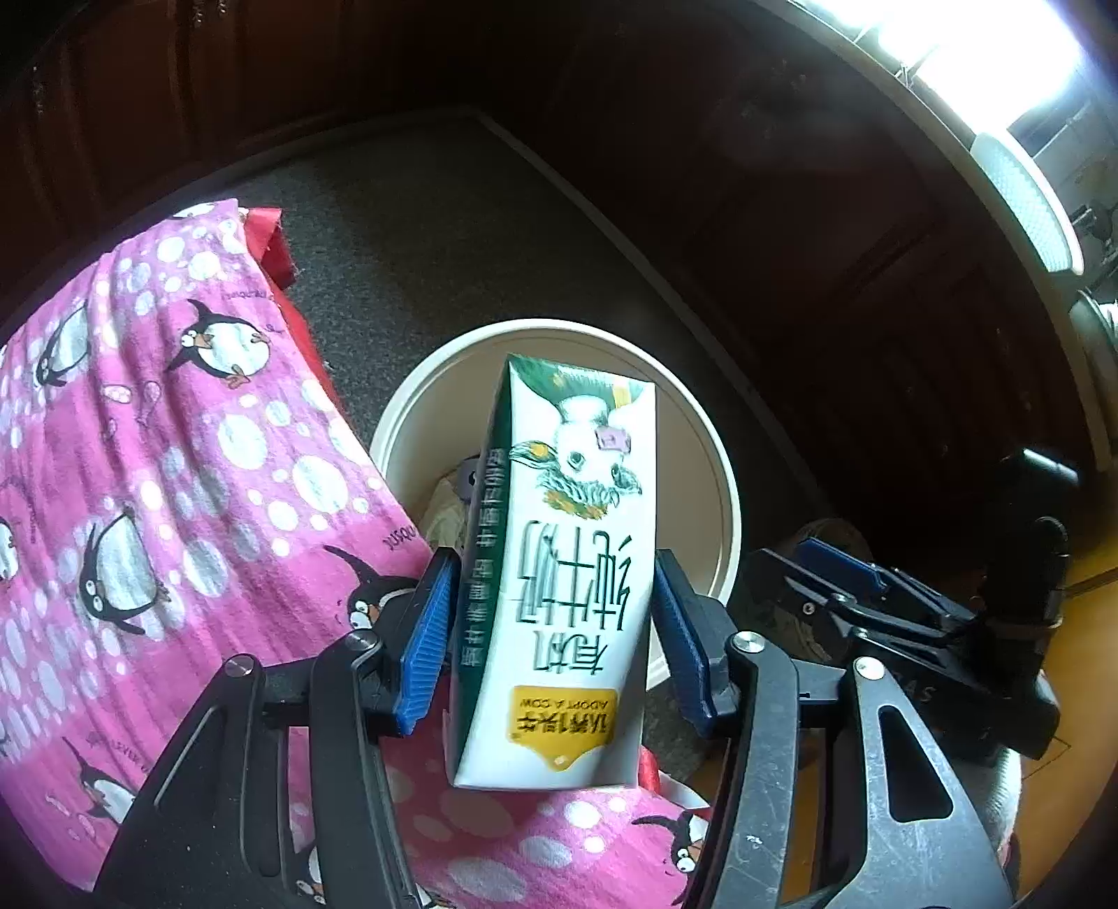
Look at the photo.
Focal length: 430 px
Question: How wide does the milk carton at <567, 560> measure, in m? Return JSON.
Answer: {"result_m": 0.046}

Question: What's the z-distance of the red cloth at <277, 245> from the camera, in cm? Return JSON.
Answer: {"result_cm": 25.1}

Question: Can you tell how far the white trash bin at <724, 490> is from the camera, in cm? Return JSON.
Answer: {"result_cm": 32.1}

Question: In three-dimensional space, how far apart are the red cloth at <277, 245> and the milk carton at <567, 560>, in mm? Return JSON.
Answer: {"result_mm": 321}

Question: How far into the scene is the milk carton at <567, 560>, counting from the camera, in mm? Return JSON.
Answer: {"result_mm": 101}

